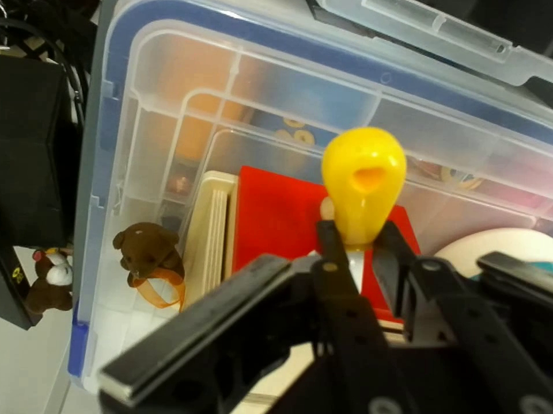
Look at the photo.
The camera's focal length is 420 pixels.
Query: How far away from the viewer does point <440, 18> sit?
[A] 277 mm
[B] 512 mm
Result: A
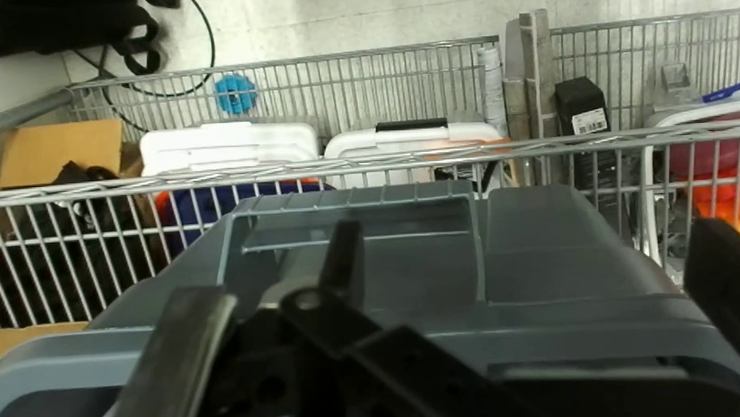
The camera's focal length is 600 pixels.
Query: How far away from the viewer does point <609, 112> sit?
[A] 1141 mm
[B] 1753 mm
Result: A
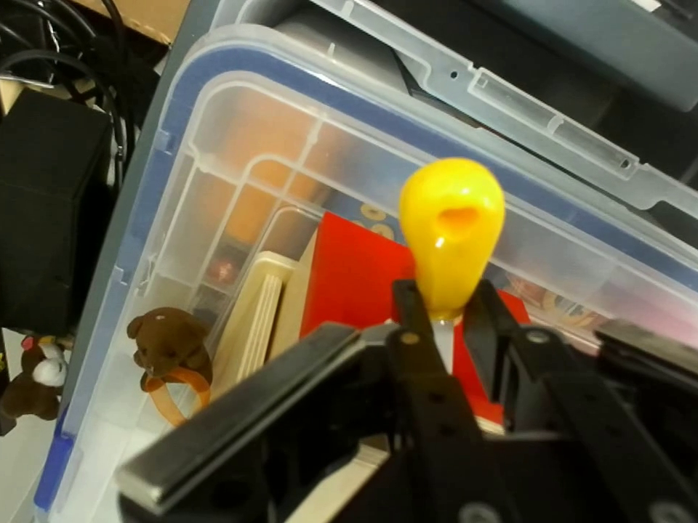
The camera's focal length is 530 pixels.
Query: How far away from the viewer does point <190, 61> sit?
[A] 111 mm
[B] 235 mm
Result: B
